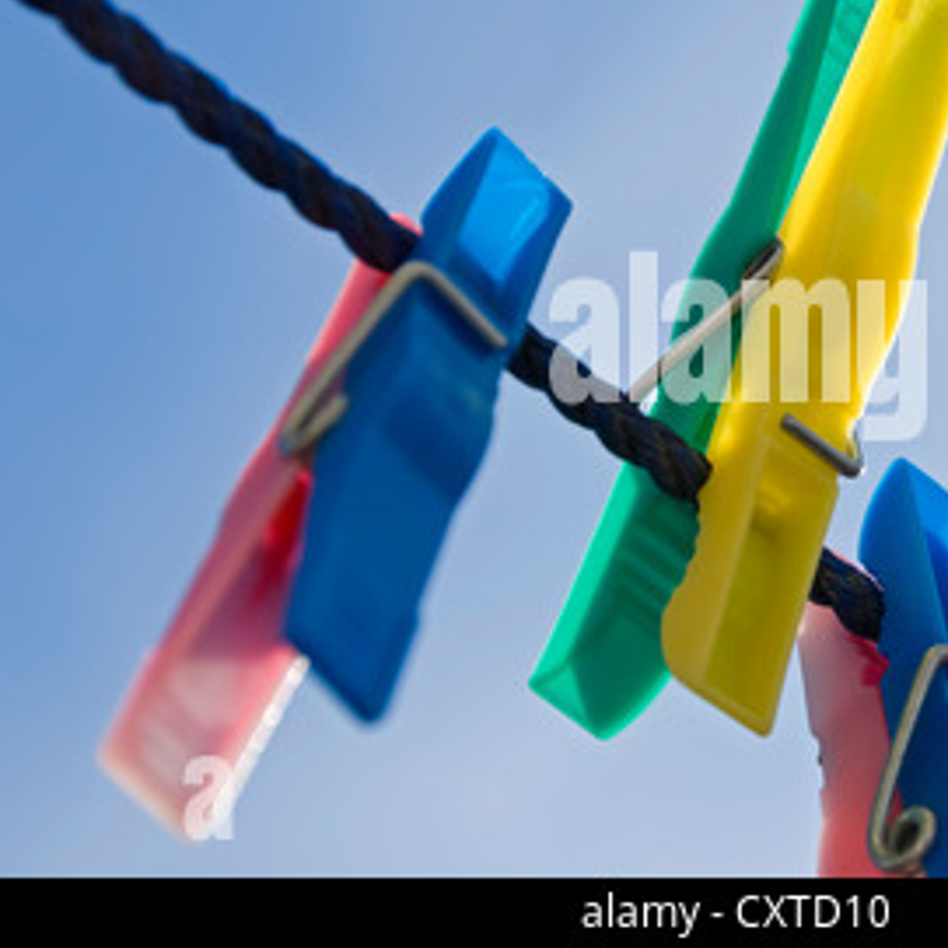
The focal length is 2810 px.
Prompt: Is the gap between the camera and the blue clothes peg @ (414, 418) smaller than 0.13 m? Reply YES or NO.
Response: NO

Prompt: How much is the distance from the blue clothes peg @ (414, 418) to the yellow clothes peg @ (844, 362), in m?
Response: around 0.05 m

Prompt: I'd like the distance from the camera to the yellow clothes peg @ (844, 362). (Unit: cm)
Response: around 28 cm

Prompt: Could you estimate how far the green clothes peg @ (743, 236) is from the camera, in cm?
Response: around 28 cm

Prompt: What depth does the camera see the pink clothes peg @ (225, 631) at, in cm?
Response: around 23 cm

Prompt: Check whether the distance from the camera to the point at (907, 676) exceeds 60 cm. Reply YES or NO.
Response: NO

